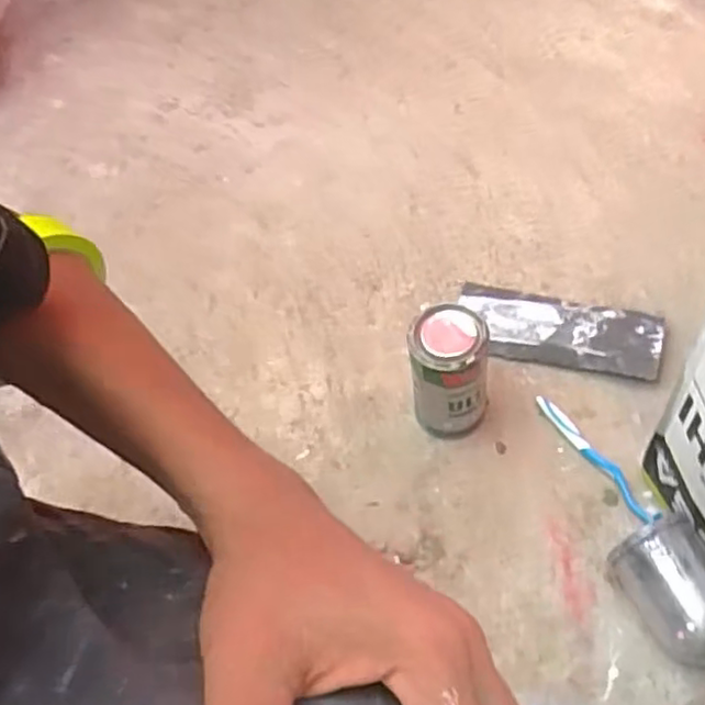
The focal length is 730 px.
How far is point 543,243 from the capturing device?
87.1 cm

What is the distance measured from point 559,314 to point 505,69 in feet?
1.521

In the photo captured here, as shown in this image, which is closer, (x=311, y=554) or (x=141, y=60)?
(x=311, y=554)

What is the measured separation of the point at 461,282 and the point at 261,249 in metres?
0.242

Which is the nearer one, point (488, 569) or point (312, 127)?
point (488, 569)

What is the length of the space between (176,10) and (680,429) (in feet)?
3.267

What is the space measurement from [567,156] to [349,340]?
402 mm

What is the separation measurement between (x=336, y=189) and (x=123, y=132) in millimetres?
316

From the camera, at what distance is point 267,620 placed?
24.1 cm

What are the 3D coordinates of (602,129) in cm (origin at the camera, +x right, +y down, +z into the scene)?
(34.8, -31.1, 97.8)

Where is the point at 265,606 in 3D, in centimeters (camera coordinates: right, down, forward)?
(-2.8, 8.4, 24.6)

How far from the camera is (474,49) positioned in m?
1.072

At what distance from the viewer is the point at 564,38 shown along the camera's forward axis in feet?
3.521

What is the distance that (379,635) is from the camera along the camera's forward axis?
9.37 inches

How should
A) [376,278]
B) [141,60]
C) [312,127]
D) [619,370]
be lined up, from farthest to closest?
[141,60], [312,127], [376,278], [619,370]

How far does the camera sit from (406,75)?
1.069 metres

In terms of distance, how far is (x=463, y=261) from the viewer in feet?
2.833

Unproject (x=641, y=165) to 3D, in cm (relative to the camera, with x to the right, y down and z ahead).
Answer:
(38.0, -24.6, 91.7)

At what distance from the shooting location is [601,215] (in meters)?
0.887

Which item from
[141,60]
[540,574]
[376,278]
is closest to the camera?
[540,574]

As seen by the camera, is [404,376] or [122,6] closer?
[404,376]

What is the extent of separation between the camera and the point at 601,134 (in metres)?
0.972

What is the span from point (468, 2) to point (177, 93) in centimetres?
45.8
